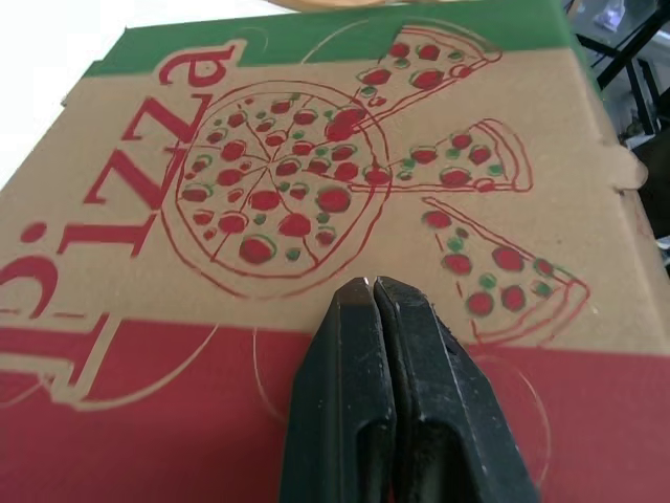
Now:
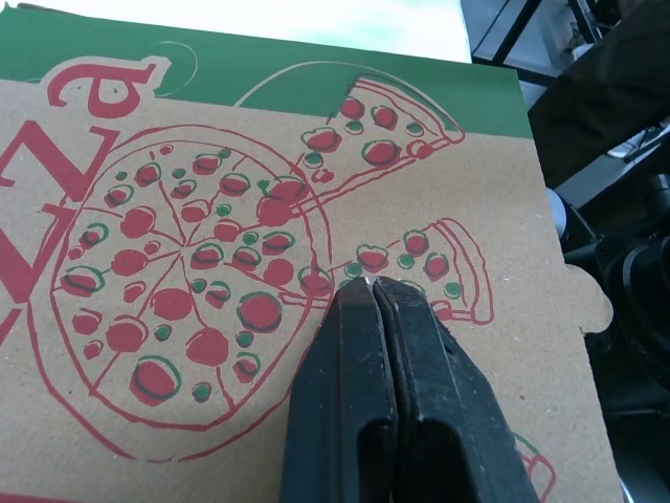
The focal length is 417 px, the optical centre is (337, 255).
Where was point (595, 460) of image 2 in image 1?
moved
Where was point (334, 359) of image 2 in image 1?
on the gripper
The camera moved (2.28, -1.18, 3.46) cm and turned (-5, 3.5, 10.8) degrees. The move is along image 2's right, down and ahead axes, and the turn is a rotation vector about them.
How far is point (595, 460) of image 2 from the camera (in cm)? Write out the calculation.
In image 1: it moved, so can't triangulate
Depth by eye ≈ 8.6 cm
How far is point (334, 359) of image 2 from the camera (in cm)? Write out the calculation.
In image 1: it moves with the camera, so can't triangulate
Depth by eye ≈ 6.7 cm
